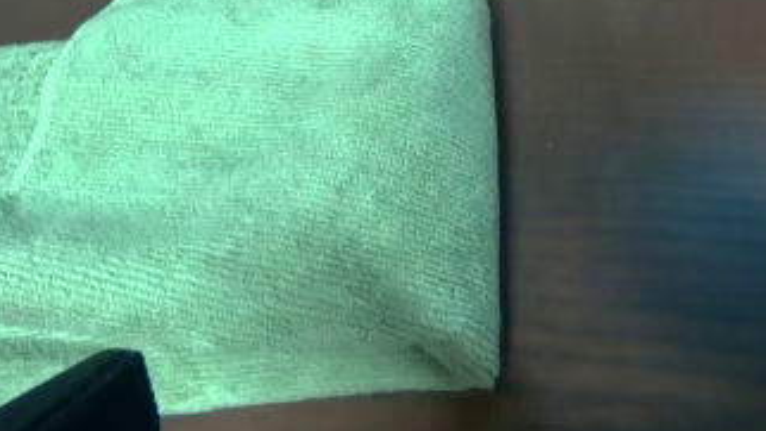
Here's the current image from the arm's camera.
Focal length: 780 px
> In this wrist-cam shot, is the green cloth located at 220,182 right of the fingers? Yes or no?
No.
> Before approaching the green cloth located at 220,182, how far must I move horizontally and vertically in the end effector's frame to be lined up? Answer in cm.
Left by 6.8 cm / down by 2.9 cm.
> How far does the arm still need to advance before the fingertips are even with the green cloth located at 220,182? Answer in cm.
9.4 cm.
